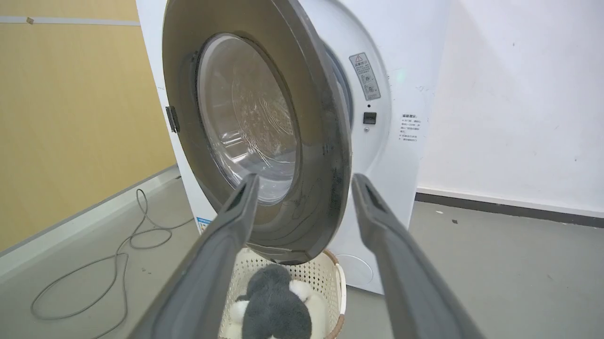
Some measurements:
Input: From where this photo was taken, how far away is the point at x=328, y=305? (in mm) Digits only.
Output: 544
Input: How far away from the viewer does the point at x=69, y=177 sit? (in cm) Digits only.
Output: 84
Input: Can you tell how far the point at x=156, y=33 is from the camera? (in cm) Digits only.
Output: 49
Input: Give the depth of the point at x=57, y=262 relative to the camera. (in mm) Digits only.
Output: 757
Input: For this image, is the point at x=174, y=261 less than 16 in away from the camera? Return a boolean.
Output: false
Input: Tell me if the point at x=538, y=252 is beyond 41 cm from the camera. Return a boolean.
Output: true
